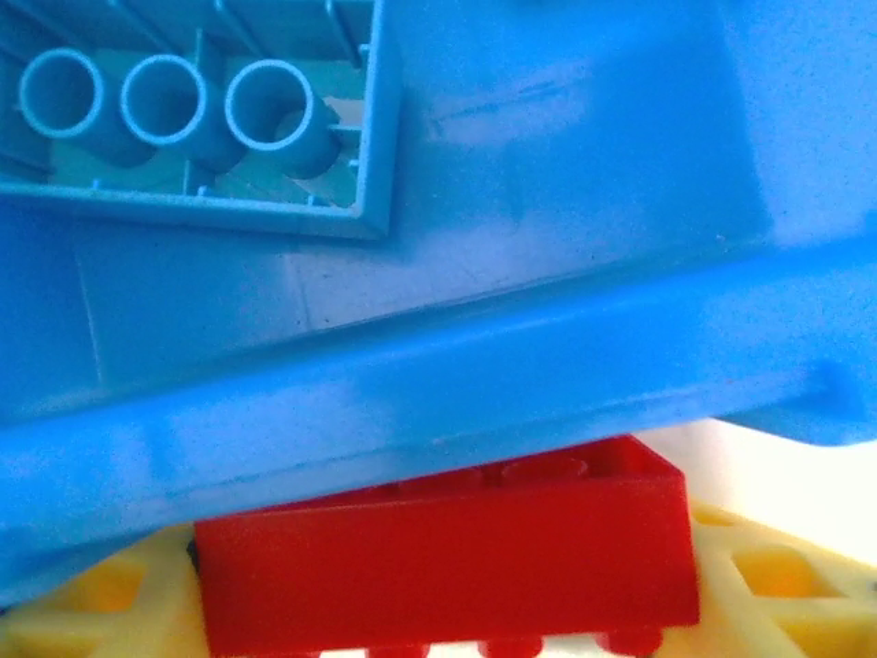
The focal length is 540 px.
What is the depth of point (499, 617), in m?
0.067
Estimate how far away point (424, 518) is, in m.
0.068
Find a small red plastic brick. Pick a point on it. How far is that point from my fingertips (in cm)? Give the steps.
Where the fingertips would meet: pixel (448, 528), depth ~ 9.4 cm
Small red plastic brick: pixel (510, 554), depth ~ 6.7 cm
Forward = object depth - fingertip depth = 6.7 - 9.4 = -2.7 cm
Right of the fingertips ~ 0.7 cm
Down from the fingertips ~ -0.6 cm
Distance = sqrt(forward**2 + right**2 + down**2) = sqrt((-2.7)**2 + 0.7**2 + (-0.6)**2) = 2.9 cm
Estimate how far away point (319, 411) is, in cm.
5.1
